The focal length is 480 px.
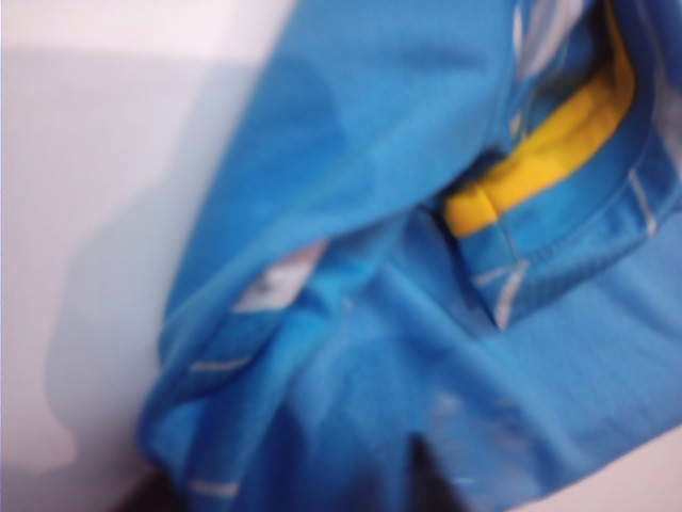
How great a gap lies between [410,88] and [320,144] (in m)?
0.021

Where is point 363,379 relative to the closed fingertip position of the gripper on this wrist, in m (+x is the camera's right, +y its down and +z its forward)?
(0.013, -0.007, 0.026)

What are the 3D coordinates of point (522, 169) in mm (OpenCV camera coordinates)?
(41, -21, 115)

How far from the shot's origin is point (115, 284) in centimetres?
10.4

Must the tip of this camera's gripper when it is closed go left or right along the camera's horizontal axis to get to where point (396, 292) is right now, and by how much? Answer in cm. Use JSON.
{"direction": "right", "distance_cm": 2.1}

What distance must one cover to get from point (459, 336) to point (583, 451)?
0.081 meters

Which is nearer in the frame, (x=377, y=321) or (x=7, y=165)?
(x=7, y=165)

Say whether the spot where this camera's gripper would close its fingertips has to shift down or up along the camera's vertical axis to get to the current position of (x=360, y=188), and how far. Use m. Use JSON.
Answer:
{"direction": "up", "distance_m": 0.051}

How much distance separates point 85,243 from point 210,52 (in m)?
0.051

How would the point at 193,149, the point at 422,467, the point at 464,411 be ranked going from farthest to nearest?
1. the point at 464,411
2. the point at 193,149
3. the point at 422,467

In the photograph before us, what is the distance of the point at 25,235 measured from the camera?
0.096m

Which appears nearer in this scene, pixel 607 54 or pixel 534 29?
pixel 534 29

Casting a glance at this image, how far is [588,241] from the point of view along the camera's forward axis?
0.118 metres

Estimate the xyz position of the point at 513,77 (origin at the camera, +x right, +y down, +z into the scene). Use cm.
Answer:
(3.5, -3.8, 10.4)

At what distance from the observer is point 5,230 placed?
0.094 meters

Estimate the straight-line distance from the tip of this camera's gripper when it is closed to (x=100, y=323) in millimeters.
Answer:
50

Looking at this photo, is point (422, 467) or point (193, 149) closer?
point (422, 467)

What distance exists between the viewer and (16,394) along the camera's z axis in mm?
96

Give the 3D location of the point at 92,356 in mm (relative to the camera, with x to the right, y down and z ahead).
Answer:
(-54, 21, 102)

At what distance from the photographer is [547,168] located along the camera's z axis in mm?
117

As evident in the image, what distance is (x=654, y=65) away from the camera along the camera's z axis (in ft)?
0.395

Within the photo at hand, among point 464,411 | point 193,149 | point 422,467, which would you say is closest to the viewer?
point 422,467

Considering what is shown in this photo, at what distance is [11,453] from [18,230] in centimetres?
4.4

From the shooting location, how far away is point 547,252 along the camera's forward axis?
0.116 meters

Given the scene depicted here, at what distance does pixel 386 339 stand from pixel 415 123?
57mm

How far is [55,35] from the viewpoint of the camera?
9.7 cm

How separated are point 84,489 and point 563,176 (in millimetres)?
128
